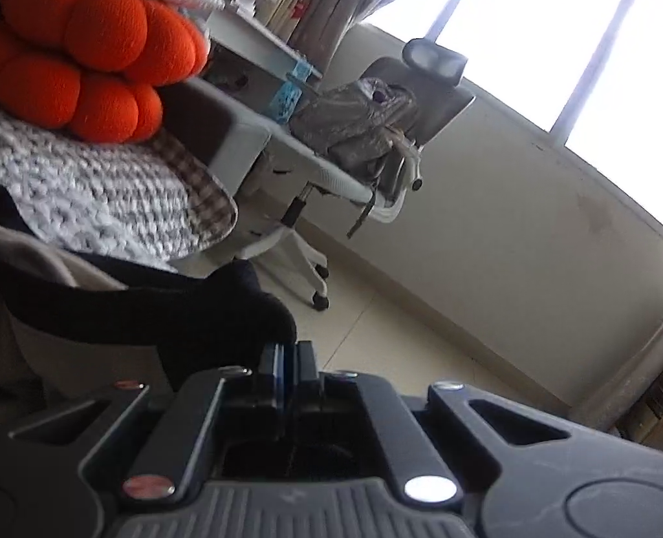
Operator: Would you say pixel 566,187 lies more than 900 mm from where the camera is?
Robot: yes
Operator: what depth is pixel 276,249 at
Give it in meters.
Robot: The camera is 2.008 m from pixel 276,249.
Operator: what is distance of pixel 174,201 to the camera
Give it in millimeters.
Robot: Close to 758 mm.
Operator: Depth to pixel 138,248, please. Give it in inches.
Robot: The camera is 17.6 in from pixel 138,248.
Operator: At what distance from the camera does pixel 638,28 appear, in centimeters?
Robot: About 193.8 cm.
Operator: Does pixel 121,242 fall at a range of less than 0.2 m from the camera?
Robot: no
